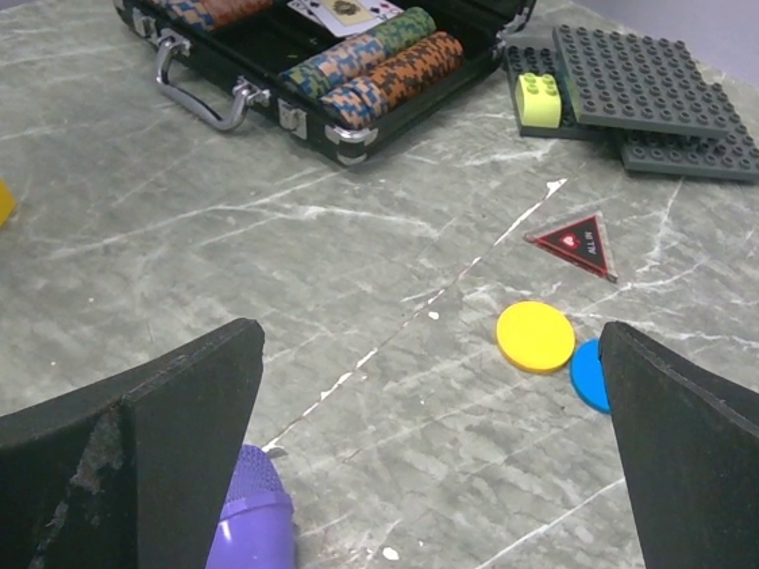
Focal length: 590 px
[request] Would you say the dark red triangle located at (573,239) is left or right of the gripper?
[reply] right
[request] Would you say the yellow disc located at (534,327) is left or right of the gripper?
[reply] right
[request] Would you say the blue disc located at (589,385) is left or right of the gripper?
[reply] right
[request] I need the approach-axis distance from the fingertips to the dark red triangle located at (573,239). Answer in centimeters. Roughly is fine.
[reply] 21
[request] The yellow disc located at (534,327): how far in front of the fingers, along the direction the hand points? Answer in centimeters. Roughly is fine.
[reply] 13
[request] remaining TCP advance to the blue disc located at (589,385)? Answer in centimeters. Roughly is fine.
[reply] 9
